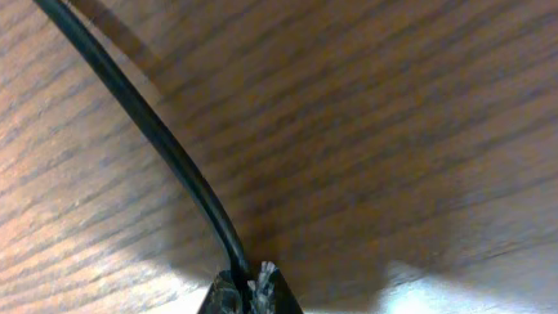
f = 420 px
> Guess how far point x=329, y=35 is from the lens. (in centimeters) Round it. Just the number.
8
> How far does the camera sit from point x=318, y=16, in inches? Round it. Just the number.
3
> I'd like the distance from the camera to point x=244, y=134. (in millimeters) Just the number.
89
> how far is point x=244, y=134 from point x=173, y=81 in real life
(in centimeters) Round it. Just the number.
2
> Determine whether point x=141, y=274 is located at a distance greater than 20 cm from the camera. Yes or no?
no
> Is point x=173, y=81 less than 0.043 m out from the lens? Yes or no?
no
